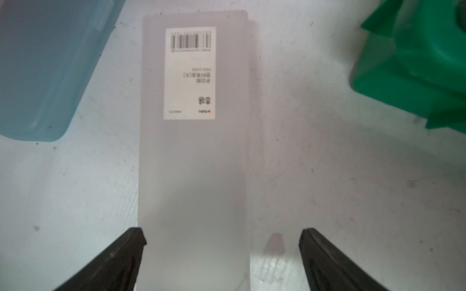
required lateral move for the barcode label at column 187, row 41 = left
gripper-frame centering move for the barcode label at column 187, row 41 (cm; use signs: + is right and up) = (-3, 10)
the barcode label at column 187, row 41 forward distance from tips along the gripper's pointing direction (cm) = 7
